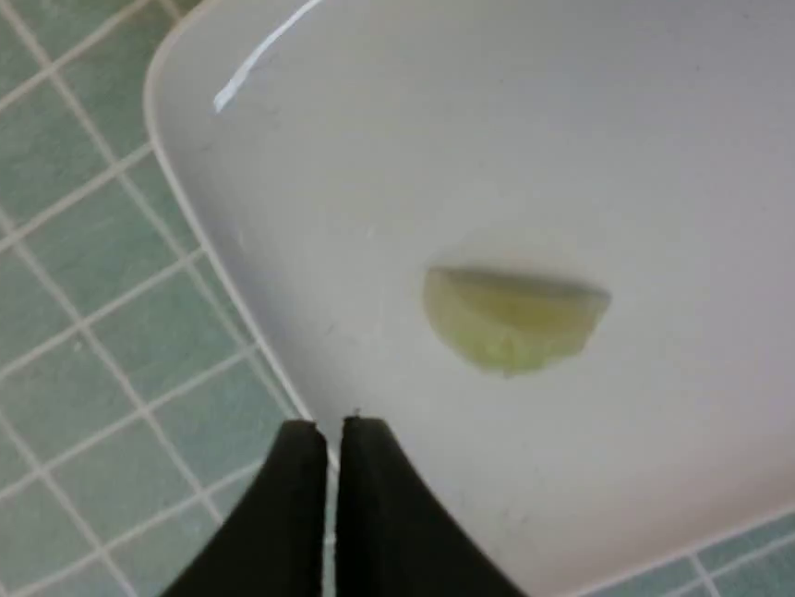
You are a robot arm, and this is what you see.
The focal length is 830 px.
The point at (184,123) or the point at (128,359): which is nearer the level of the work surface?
The point at (128,359).
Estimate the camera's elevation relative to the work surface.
Roughly 28.1 cm.
